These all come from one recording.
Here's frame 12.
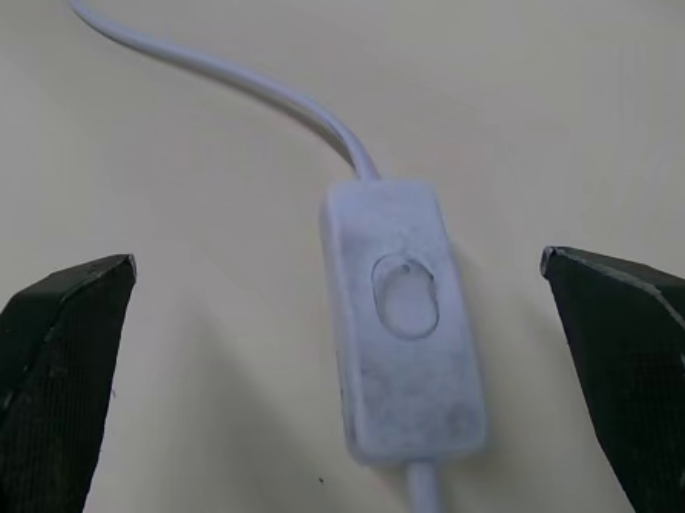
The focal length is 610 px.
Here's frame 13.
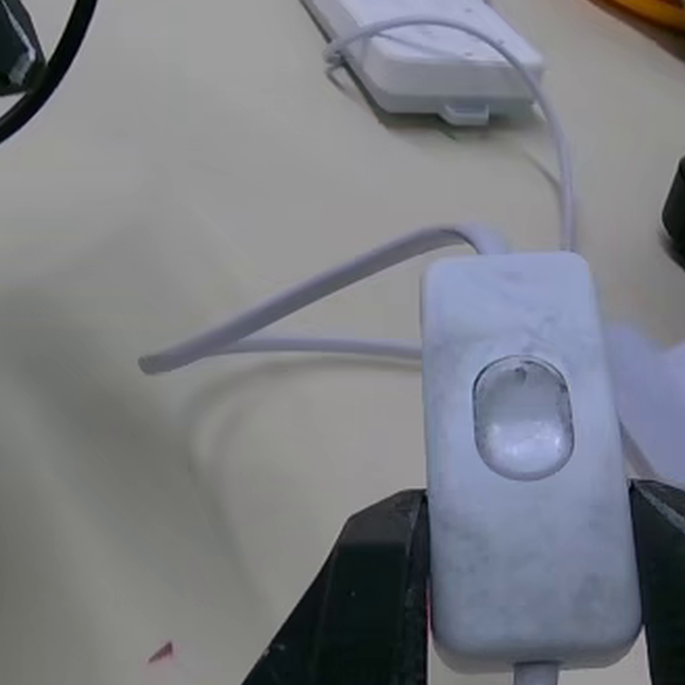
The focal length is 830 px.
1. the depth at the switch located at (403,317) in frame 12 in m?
0.113
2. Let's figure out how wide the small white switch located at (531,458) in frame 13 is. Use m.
0.011
